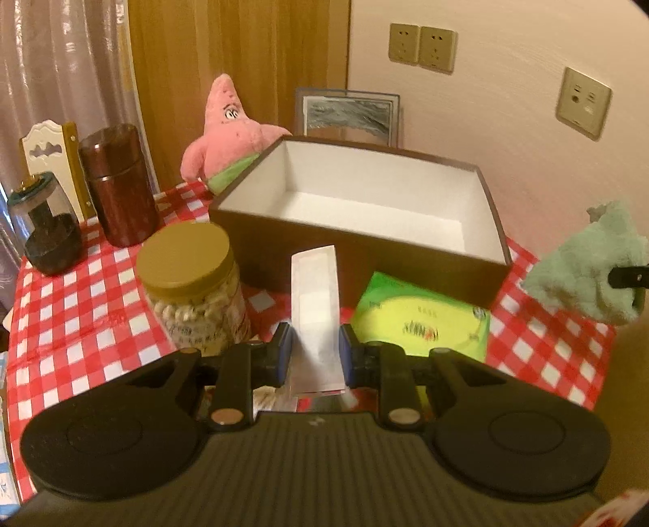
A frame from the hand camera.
### Does the surface at [523, 448] lie beyond 4 inches of the camera? (yes/no)
no

### Give me the range from the camera to the surface at [444, 328]. In inches, please. Digits only.
9.8

### Does the surface at [288, 128] lie farther from the camera than the surface at [223, 345]? (yes/no)
yes

### Is the surface at [91, 102] more remote from the camera than the surface at [135, 201]? (yes/no)
yes

### Say whether the surface at [408, 382] is located less than 1.7 inches from the camera that shot this. (yes/no)
no

